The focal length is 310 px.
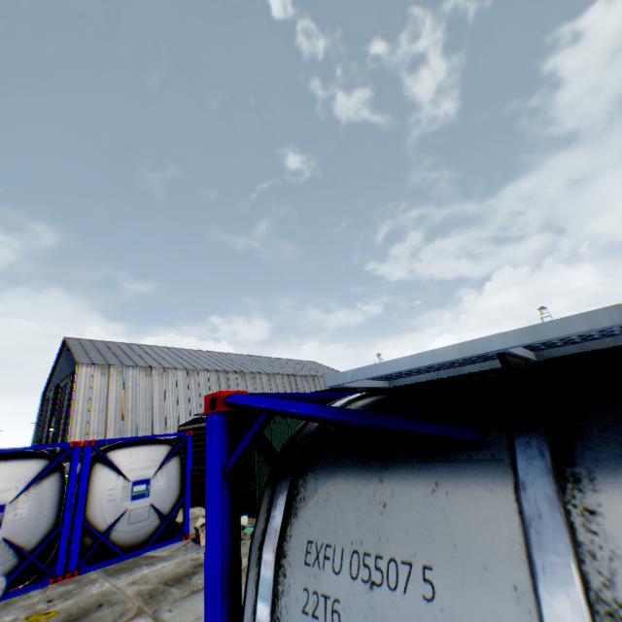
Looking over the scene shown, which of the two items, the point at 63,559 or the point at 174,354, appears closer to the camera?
the point at 63,559

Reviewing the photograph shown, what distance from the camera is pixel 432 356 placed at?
4.27 feet

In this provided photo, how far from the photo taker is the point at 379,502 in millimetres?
1410

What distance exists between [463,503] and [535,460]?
0.31 meters

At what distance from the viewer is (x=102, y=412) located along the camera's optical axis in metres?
31.4

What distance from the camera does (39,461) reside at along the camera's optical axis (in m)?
7.75

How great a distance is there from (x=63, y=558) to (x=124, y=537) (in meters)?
1.35

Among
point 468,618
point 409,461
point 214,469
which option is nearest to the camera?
point 468,618

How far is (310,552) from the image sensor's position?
1.51 m

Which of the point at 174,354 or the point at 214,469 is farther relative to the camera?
the point at 174,354

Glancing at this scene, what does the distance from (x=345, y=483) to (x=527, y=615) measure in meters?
0.81

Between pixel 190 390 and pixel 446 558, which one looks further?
pixel 190 390

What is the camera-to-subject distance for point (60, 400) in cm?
3603

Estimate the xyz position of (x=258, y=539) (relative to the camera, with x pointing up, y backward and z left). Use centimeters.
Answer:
(-131, -178, 30)

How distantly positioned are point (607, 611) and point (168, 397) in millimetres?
41019

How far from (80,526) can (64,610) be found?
2255 mm

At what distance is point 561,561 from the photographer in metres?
0.93

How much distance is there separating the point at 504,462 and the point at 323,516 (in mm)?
906

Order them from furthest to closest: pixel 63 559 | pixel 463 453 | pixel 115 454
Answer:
pixel 115 454, pixel 63 559, pixel 463 453

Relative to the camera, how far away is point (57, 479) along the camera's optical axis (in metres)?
7.87

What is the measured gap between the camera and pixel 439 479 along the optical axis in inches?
51.1

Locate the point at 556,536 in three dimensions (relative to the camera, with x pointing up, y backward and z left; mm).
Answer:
(-702, -967, -763)

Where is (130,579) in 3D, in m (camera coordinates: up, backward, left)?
(-5.94, -6.88, 3.99)
